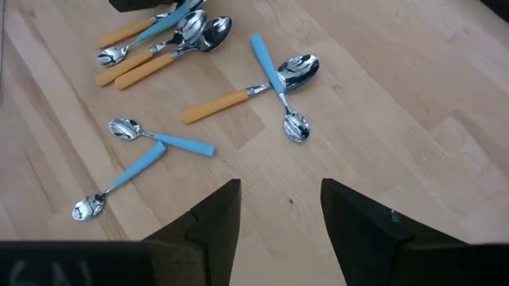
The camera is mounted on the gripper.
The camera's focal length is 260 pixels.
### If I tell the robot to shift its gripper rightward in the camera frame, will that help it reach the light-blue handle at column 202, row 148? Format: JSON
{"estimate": "no"}

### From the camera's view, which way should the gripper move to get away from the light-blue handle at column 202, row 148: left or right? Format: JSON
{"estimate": "right"}

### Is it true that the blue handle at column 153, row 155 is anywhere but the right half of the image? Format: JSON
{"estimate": "yes"}

